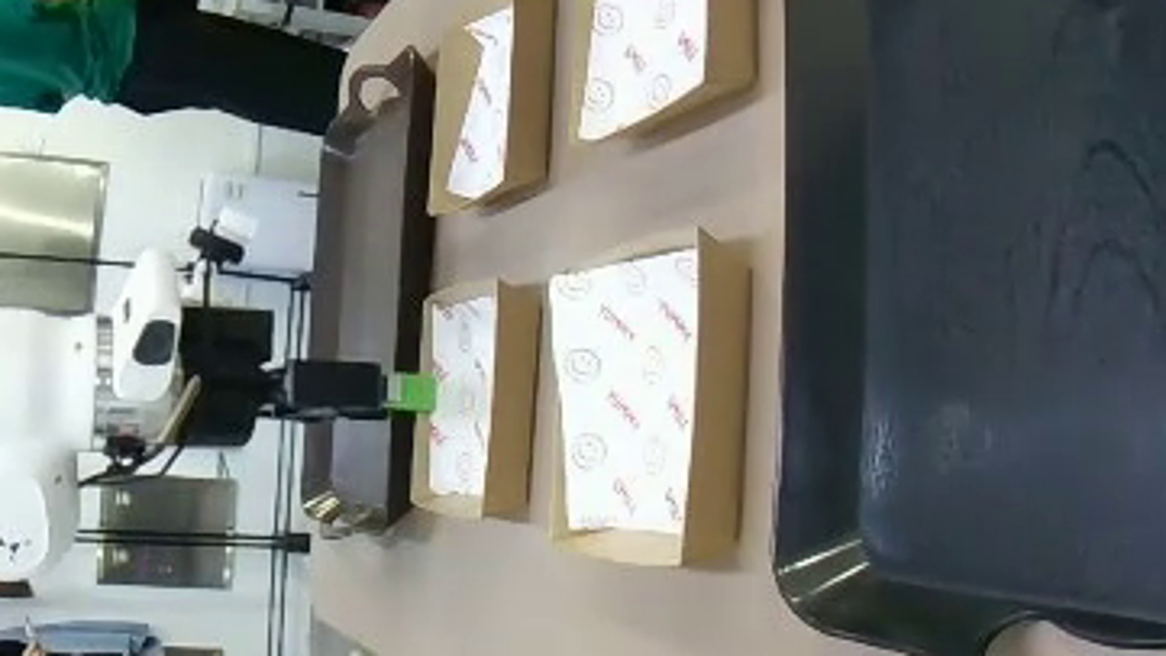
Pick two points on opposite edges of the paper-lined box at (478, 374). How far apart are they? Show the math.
Actual size ≈ 14.6 cm
Edge pixels: (468, 516), (485, 284)
Apparent size = √((485 - 468)² + (516 - 284)²) = 233 px
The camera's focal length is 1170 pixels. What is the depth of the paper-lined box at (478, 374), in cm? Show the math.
Distance from the camera = focal length · actual size / apparent size = 1170 · 14.6 / 233 = 73.3 cm
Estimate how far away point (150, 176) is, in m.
4.141
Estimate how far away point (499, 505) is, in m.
0.704
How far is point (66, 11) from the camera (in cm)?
250.6
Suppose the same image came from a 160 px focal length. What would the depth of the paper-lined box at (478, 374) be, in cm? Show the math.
Distance from the camera = focal length · actual size / apparent size = 160 · 14.6 / 233 = 10.0 cm
